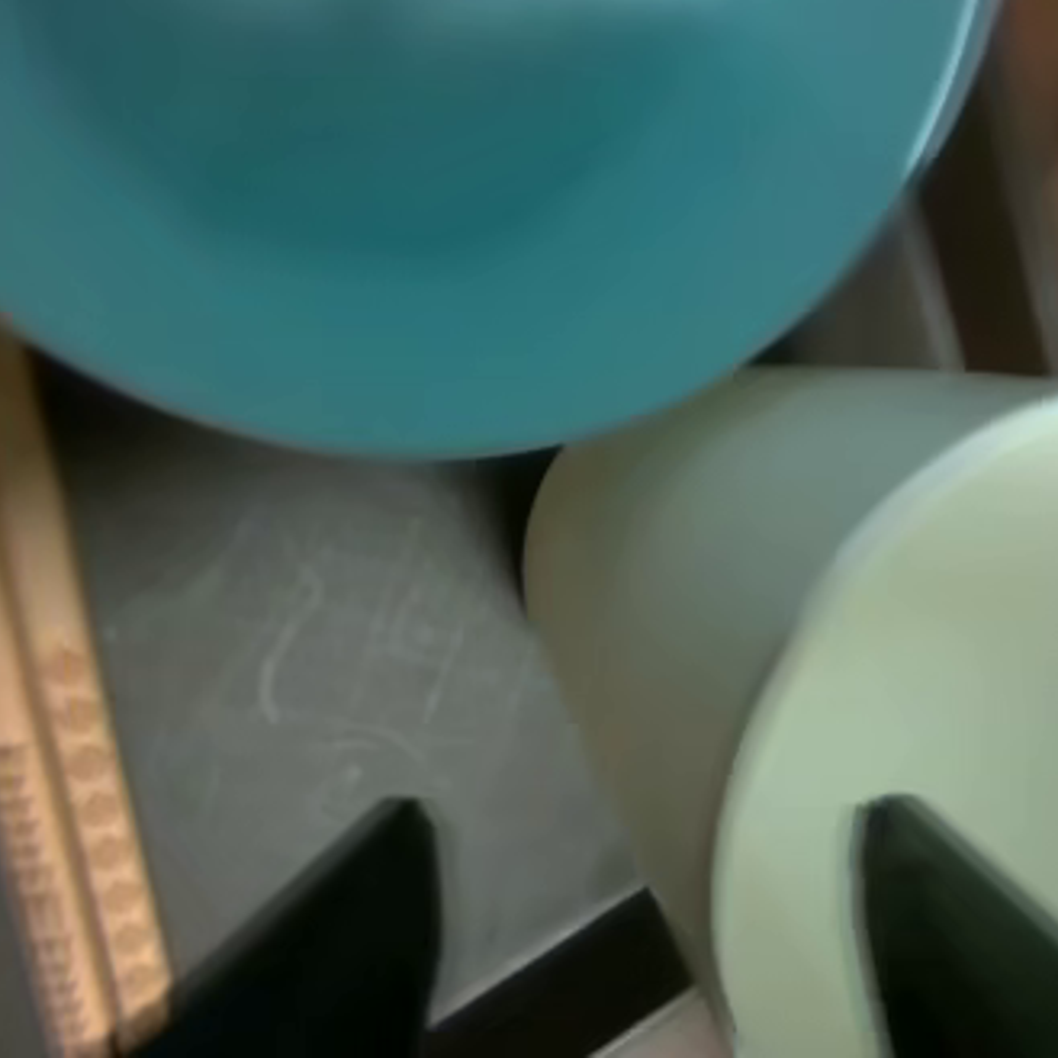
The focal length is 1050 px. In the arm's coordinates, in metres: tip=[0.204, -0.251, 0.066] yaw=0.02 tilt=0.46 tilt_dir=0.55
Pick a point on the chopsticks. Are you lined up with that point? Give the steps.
Chopsticks: at (20, 705)
Where the gripper would land: (627, 850)
Error right in the picture ≈ -0.058 m
Error up in the picture ≈ -0.007 m (as if seen from straight overhead; perspective puts the point's pixel above the landing spot)
Picture right, in the arm's axes = (cos(yaw), sin(yaw)) = (cos(0.02), sin(0.02)) = (1.000, 0.020)
Picture up, in the arm's axes = (-sin(yaw), cos(yaw)) = (-0.020, 1.000)
Move = error right × picture right + error up × picture up = -0.058 × (1.000, 0.020) + (-0.007) × (-0.020, 1.000) = (-0.058, -0.008) m
Target = tip + move = (0.204, -0.251) + (-0.058, -0.008) = (0.146, -0.259) m
Length of the move = √((-0.058)² + (-0.008)²) = 0.059 m
Lined up (within 0.02 m)? 0.059 ≥ 0.02, so no
